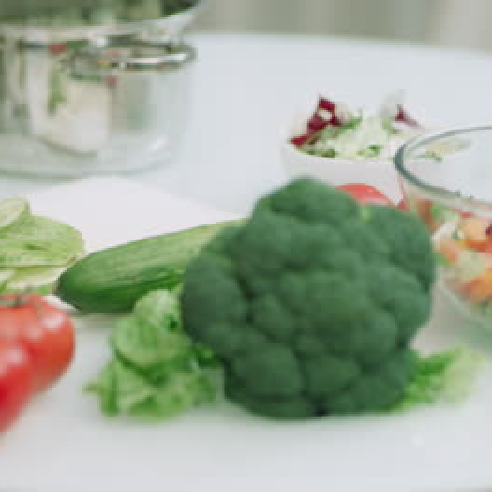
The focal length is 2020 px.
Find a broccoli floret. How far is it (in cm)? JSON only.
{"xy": [314, 302], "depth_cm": 127.0}
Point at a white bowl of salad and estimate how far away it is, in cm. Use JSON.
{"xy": [349, 144], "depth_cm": 167.0}
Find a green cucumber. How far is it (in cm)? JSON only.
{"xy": [133, 269], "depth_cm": 143.9}
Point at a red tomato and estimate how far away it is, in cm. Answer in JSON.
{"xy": [28, 332], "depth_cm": 128.9}
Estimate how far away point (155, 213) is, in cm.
164.4
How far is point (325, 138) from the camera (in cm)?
169.0
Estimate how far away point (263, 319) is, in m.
1.276
